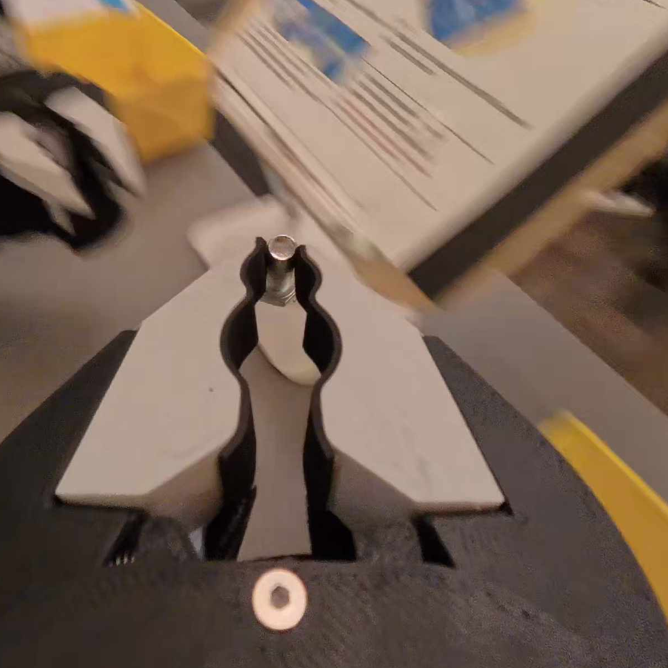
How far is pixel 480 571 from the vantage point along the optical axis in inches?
2.44

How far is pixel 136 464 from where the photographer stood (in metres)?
0.067

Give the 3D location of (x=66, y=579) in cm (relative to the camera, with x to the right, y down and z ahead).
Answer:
(-3.3, 3.0, 5.4)

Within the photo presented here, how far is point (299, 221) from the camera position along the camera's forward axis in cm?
52.0

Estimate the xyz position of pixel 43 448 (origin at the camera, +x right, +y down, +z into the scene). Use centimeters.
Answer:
(-4.6, 1.8, 6.7)

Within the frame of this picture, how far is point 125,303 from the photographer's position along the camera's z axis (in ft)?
1.397

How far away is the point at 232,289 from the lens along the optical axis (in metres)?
0.106

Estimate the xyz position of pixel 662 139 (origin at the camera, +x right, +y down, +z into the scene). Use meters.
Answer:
(0.157, -0.098, 0.234)

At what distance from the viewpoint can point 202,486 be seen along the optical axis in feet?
0.223

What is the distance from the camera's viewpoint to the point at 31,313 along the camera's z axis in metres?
0.399

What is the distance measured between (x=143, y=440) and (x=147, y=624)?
2.8 cm

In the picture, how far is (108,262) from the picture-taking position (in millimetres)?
447

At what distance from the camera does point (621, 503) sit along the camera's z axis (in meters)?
0.325
